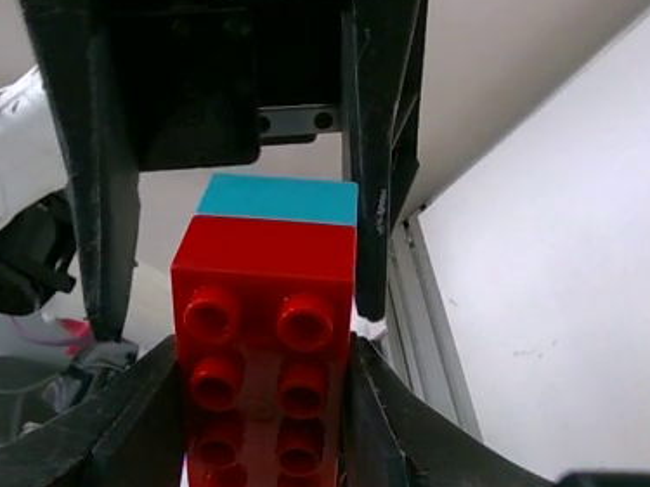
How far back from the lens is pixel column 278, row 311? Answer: approximately 0.117 metres
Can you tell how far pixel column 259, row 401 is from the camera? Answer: approximately 0.127 metres
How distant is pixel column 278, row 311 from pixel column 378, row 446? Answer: approximately 0.035 metres
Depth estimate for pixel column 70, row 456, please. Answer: approximately 0.079 metres
